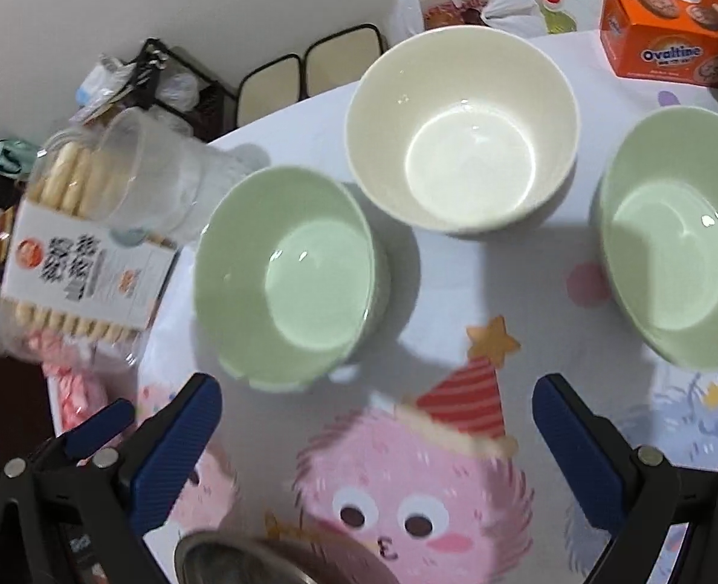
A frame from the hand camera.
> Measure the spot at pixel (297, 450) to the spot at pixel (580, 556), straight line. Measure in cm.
I get 20.5 cm.
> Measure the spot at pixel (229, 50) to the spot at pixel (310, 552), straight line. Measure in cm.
I get 103.1 cm.
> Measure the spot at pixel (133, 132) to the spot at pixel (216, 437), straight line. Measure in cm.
I get 23.5 cm.
